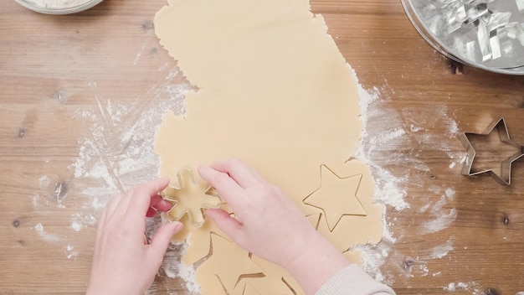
Jaw opening for the star-shaped cutout in dough @ (x=336, y=197)? Answer: 6.7 cm
How far off is the star-shaped cutout in dough @ (x=336, y=197) from whoever took this picture? Answer: 85.8 cm
